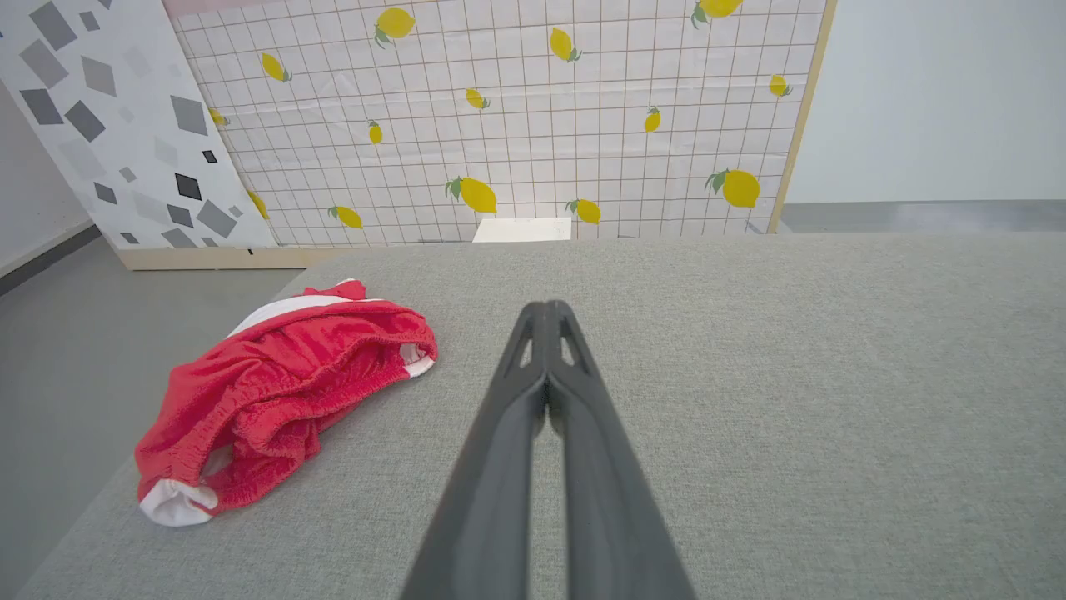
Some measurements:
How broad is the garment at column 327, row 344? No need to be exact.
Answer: Close to 0.09 metres.
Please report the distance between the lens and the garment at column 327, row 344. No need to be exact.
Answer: The depth is 0.28 metres.
